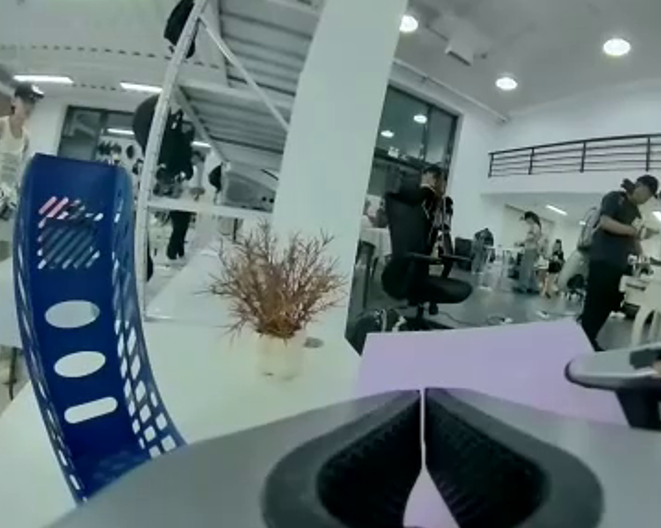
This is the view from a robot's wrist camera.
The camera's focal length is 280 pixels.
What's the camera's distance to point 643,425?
It's roughly 0.12 meters from the lens.
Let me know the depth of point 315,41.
That's 0.73 meters.
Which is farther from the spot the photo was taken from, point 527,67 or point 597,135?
Point 527,67 is deeper.
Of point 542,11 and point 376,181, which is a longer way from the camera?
Point 376,181, by depth.
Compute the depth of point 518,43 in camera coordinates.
3.89 meters.
